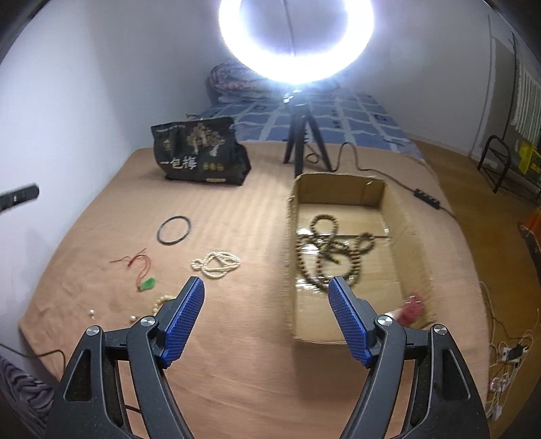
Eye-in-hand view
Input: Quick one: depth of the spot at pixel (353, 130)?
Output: The distance between the lens and the spot at pixel (353, 130) is 655 millimetres.
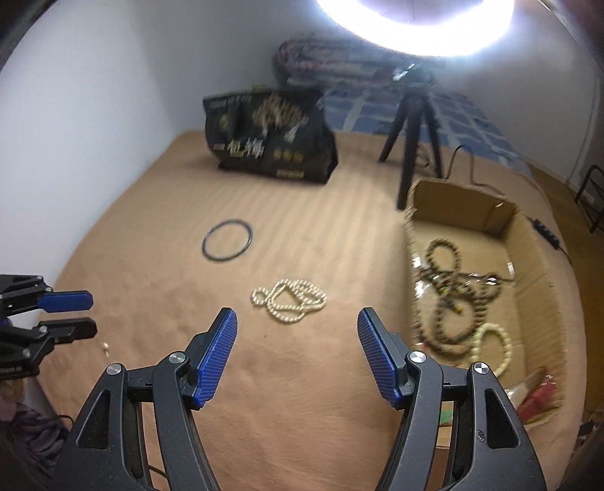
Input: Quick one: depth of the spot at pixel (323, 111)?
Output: The distance between the lens and the spot at pixel (323, 111) is 272 millimetres.
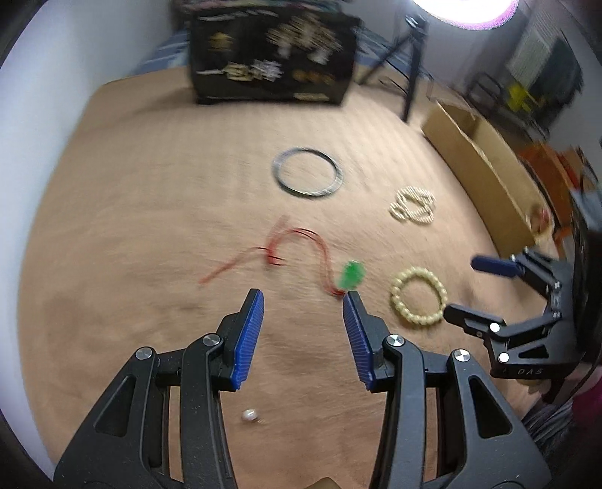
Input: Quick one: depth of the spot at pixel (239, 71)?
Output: The distance between the lens and the spot at pixel (239, 71) is 248 millimetres.
